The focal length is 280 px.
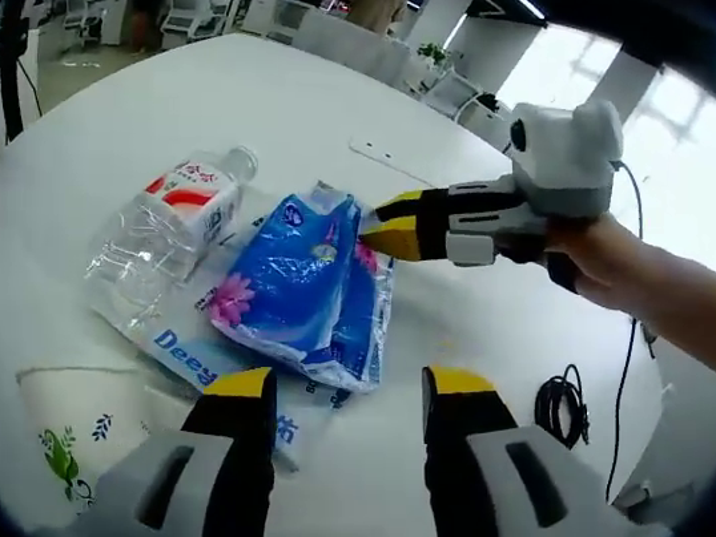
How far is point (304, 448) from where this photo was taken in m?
0.14

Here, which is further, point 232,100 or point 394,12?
point 394,12

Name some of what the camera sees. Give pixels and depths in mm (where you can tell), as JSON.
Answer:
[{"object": "flush power strip", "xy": [389, 161], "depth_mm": 402}, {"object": "white table", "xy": [155, 117], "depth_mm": 236}, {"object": "crumpled clear water bottle", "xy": [171, 230]}, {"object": "coiled black cable", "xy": [562, 403]}, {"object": "flat clear wrapper", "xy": [188, 354]}, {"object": "white paper cup", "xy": [69, 431]}]

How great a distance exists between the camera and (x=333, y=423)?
15.6cm

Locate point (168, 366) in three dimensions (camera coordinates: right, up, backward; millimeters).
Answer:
(-91, -49, -107)

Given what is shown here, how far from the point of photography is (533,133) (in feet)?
0.43

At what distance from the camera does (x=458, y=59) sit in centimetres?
439.2

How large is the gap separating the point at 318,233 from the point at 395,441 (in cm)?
15.9

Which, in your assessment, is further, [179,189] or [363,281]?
[363,281]

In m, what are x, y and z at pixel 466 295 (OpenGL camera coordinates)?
(0.118, -0.031, -0.290)

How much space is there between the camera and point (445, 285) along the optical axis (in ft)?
0.93

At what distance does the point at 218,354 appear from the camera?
13.5 centimetres

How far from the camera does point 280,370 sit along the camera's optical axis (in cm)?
15.1

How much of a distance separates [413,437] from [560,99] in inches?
155.17

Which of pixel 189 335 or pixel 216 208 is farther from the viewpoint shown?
pixel 216 208

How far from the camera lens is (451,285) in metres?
0.29

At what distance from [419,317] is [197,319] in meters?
0.18

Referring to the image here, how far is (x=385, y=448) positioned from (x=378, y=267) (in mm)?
141
